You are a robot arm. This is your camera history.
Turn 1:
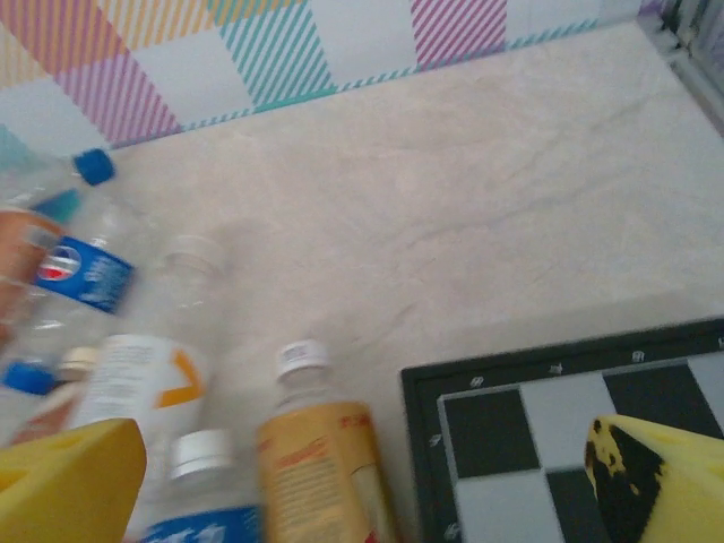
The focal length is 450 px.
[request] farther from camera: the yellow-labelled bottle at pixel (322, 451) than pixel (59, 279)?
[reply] no
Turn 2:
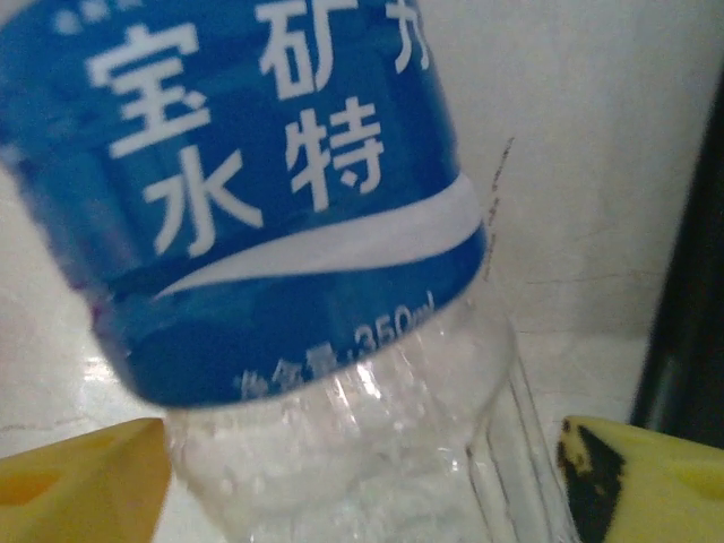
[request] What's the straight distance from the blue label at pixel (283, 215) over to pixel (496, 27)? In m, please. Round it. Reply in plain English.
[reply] I get 0.08 m.
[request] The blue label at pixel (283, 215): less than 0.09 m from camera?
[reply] yes
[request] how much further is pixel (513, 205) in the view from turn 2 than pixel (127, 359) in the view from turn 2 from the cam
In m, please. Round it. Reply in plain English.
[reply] Pixel (513, 205) in the view from turn 2 sits 0.05 m further back.
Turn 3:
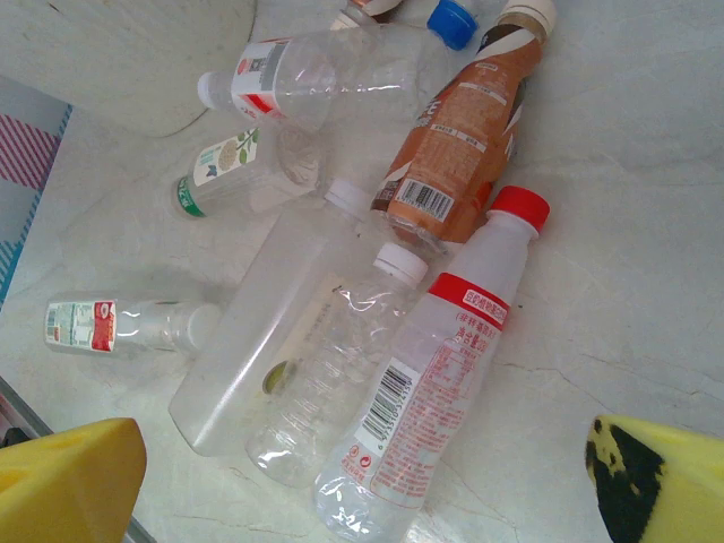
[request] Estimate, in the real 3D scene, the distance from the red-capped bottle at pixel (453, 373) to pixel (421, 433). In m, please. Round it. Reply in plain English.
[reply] About 0.03 m apart.
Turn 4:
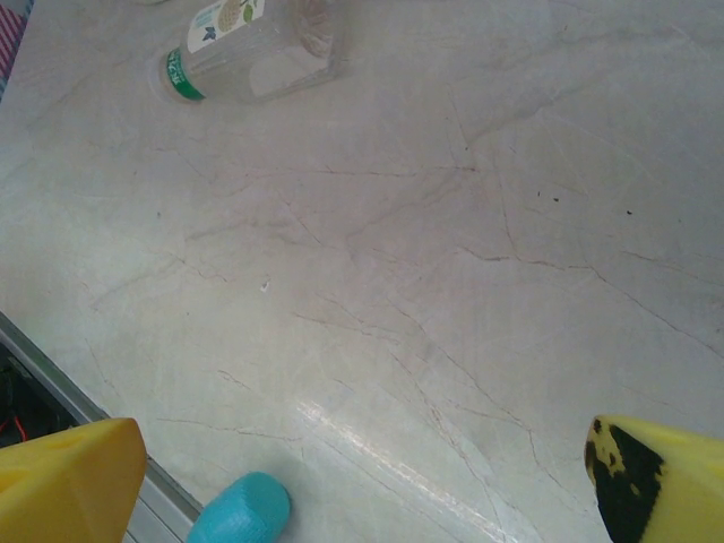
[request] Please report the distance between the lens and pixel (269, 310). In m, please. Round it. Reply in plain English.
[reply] 0.31 m.
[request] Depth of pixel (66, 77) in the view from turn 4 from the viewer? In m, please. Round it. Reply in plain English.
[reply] Depth: 0.49 m.
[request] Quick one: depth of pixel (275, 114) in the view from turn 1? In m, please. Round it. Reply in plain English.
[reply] It's roughly 0.43 m from the lens.
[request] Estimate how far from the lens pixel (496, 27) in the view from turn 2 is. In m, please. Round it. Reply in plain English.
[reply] Close to 0.09 m.
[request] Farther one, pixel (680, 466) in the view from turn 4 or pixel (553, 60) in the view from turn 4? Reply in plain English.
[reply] It's pixel (553, 60) in the view from turn 4.
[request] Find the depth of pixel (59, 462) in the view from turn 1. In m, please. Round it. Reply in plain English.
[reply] 0.07 m.
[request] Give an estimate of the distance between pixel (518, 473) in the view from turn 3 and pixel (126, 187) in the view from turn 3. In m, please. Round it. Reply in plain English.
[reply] About 0.49 m apart.
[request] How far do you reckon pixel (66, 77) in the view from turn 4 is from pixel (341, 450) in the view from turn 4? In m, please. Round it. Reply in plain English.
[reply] About 0.51 m.
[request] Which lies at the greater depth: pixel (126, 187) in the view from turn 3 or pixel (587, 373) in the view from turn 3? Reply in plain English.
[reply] My answer is pixel (126, 187) in the view from turn 3.
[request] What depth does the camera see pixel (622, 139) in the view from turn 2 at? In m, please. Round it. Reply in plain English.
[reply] Estimated at 0.10 m.
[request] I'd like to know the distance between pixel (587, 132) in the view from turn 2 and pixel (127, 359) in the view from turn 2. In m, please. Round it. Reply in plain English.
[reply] Somewhere around 0.10 m.
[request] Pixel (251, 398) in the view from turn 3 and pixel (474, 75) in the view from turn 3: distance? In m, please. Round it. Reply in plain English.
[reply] roughly 0.24 m
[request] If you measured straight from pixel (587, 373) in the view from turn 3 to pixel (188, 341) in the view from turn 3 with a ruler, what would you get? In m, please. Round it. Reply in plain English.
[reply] 0.27 m
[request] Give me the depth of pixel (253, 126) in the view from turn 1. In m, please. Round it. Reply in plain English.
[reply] 0.43 m from the camera.
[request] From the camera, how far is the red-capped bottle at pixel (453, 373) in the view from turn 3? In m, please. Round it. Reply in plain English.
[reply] Around 0.22 m.
